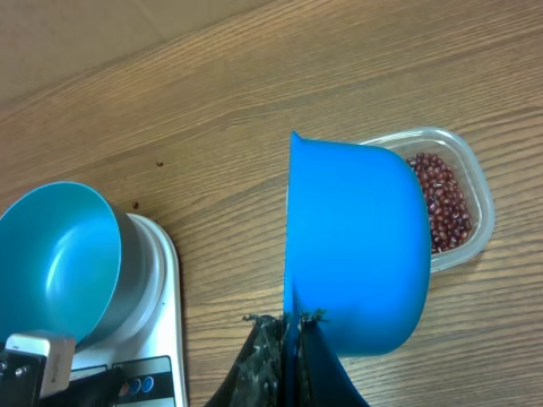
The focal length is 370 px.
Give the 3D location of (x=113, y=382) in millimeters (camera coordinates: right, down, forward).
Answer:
(-147, 168, 354)

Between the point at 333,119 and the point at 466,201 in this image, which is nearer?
the point at 466,201

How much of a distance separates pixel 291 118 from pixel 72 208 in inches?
10.01

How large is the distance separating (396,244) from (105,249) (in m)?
0.379

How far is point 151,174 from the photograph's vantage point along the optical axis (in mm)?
467

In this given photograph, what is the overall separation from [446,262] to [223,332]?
0.747ft

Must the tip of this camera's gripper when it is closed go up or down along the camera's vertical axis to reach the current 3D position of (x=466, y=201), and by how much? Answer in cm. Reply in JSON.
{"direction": "up", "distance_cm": 3.6}

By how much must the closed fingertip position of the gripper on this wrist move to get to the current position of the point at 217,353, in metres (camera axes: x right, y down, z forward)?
(-0.060, 0.116, 0.278)

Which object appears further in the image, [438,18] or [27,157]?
[27,157]

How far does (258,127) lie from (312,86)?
0.080 meters

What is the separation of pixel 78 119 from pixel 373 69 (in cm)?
41.2

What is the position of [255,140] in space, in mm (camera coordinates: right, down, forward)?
(-18, -74, 434)

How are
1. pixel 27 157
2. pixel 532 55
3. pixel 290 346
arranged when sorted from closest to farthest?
pixel 290 346 < pixel 532 55 < pixel 27 157

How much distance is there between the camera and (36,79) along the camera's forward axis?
0.571m

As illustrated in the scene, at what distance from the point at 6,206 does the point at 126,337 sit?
304 millimetres

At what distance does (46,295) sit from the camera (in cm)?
40.2

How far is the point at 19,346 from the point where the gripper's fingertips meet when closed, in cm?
26.6

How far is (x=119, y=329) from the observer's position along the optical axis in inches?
14.12

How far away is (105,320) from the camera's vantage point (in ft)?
1.042

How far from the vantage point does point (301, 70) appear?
442 millimetres

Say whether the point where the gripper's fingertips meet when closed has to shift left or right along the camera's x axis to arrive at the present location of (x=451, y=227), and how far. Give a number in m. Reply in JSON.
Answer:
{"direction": "right", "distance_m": 0.143}

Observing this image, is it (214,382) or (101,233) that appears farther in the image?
(101,233)

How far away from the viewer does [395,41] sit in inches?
16.28

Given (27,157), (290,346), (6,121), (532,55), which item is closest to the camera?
(290,346)

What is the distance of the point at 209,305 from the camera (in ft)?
1.282

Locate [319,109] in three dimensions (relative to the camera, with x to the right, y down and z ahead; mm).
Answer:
(56, -109, 419)

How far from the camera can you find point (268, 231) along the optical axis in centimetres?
39.4
